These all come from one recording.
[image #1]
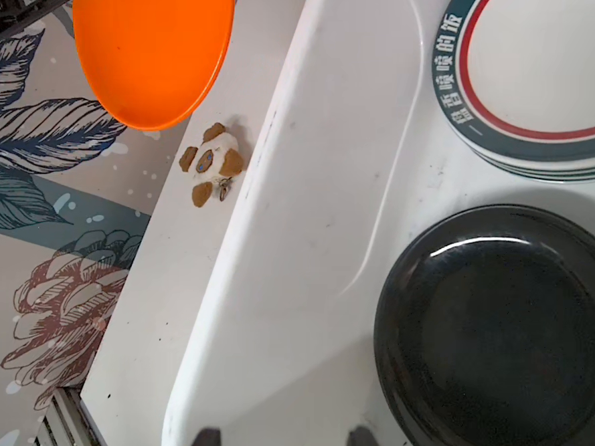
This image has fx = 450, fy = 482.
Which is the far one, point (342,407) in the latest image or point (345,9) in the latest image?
Point (342,407) in the latest image.

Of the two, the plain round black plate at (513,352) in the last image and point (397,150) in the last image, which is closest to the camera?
The plain round black plate at (513,352) in the last image.

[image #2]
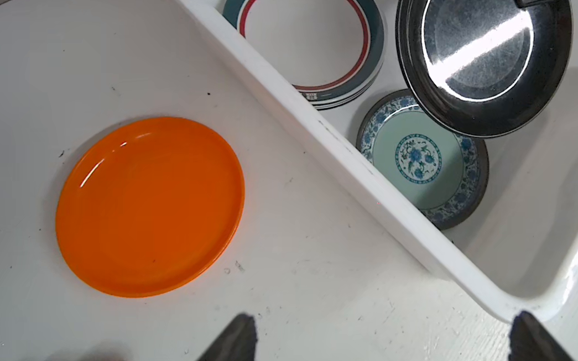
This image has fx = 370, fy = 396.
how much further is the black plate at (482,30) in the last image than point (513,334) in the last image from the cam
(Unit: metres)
0.17 m.

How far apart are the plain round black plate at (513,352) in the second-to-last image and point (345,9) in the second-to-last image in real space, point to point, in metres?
0.22 m.

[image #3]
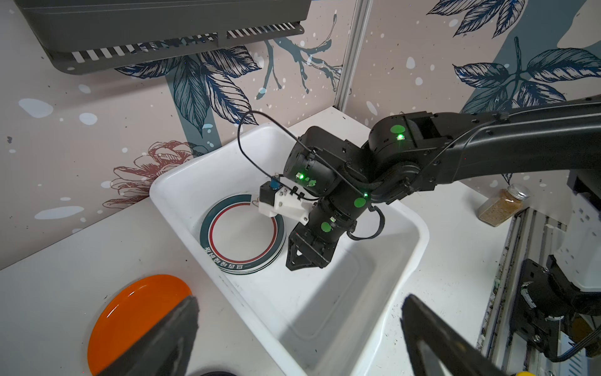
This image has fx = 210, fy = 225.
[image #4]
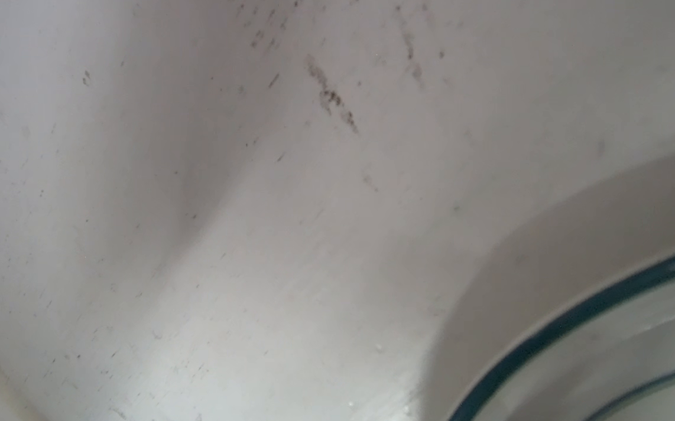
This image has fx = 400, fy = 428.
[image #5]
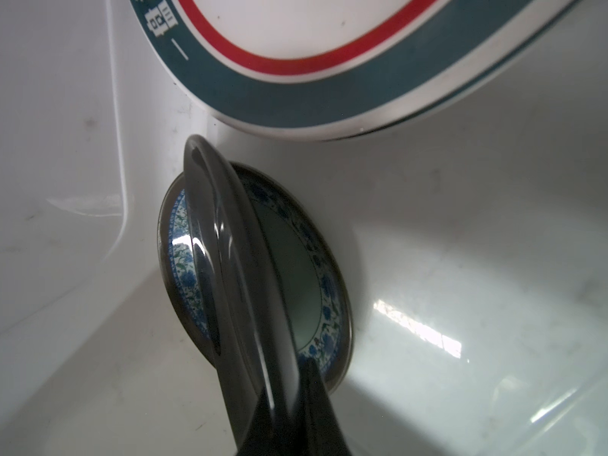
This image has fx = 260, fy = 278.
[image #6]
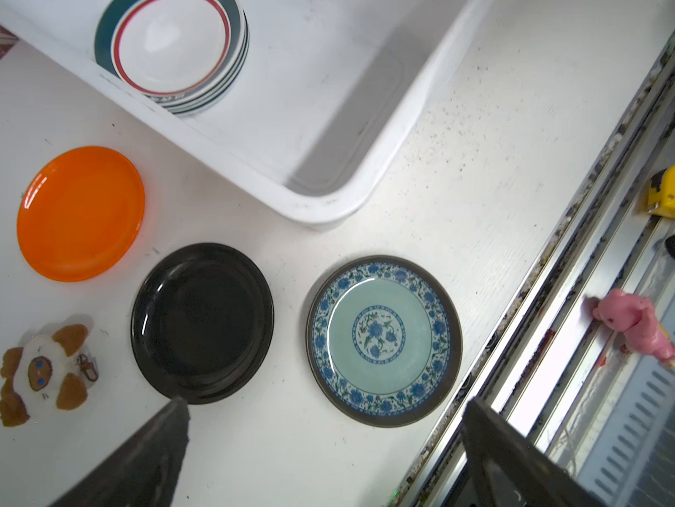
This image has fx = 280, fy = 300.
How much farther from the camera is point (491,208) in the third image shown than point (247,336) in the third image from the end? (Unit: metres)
0.44 m.

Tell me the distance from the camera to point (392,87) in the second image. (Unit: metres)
0.42 m.

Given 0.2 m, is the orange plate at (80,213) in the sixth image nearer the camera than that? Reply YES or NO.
NO.

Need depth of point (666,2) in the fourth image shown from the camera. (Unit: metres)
0.08 m.

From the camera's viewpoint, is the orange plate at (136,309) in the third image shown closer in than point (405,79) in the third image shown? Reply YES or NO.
YES.

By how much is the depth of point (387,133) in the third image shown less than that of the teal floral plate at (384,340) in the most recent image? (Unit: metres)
0.06 m.

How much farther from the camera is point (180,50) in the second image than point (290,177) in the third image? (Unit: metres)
0.17 m.

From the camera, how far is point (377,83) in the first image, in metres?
0.31 m.

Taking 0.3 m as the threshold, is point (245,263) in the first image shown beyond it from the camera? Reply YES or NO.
NO.

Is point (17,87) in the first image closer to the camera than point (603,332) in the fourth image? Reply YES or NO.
NO.

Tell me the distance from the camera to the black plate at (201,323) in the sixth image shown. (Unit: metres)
0.30 m.

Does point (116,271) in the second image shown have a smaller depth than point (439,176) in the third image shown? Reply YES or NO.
NO.

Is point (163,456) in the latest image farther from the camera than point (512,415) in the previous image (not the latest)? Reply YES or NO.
NO.

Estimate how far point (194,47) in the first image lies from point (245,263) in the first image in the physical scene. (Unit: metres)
0.13 m.

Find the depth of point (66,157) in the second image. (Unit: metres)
0.42 m.

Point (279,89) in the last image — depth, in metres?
0.35 m.

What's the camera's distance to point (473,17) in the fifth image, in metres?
0.06 m.

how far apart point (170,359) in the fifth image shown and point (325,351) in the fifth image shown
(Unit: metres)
0.16 m.

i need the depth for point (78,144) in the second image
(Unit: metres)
0.42 m.

